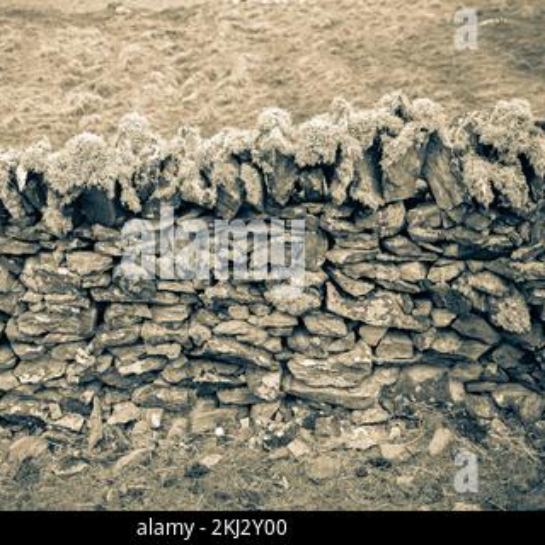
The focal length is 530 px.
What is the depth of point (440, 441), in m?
5.883
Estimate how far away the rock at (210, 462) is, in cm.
597.7
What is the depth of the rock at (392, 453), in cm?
587.5
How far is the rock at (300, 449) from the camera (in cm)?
599.2
